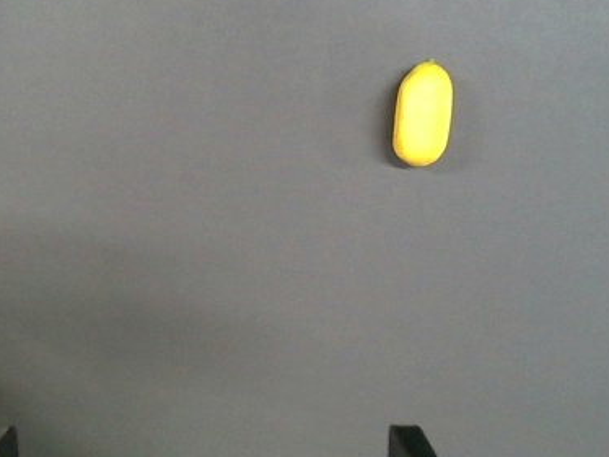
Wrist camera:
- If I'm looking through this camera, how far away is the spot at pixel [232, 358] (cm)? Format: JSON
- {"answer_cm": 61.9}
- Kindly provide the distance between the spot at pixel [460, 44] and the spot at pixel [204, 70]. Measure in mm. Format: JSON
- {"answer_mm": 224}
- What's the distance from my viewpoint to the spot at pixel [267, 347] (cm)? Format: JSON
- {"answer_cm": 61.7}
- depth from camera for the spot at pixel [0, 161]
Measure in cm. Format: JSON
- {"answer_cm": 57.1}
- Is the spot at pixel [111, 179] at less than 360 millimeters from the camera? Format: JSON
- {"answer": false}
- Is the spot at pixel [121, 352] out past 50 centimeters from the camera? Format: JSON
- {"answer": true}
